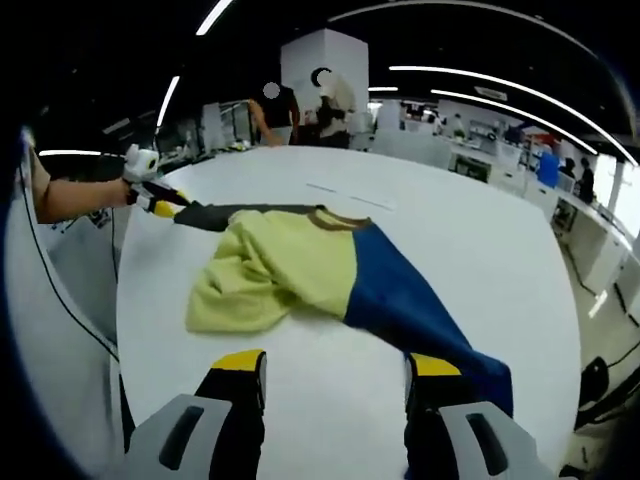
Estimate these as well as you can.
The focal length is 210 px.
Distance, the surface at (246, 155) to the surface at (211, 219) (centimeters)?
96.0 centimeters
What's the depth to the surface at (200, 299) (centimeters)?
22.2 centimeters
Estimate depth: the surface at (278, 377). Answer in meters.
0.172 meters
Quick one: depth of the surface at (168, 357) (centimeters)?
17.7 centimeters
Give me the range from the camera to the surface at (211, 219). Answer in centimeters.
43.8 centimeters
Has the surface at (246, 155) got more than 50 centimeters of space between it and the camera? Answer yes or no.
yes
